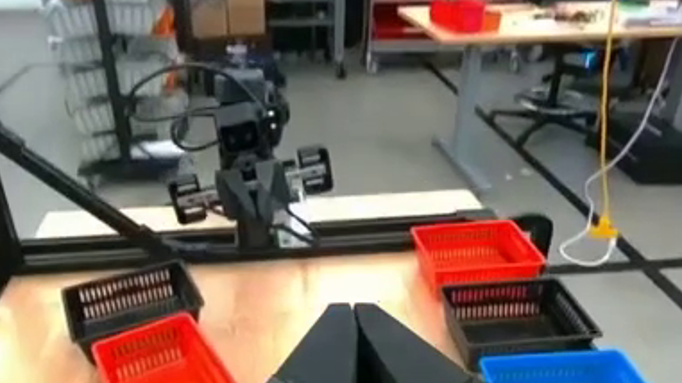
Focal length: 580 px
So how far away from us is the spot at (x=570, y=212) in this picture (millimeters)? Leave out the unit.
2651
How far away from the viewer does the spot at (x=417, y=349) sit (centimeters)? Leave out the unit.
8.3
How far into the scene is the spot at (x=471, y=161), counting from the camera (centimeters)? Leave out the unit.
304.1
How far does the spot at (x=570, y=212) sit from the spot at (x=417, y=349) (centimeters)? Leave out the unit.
275.7
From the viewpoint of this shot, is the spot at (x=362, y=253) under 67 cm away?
No.
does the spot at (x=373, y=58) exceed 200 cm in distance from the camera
Yes.
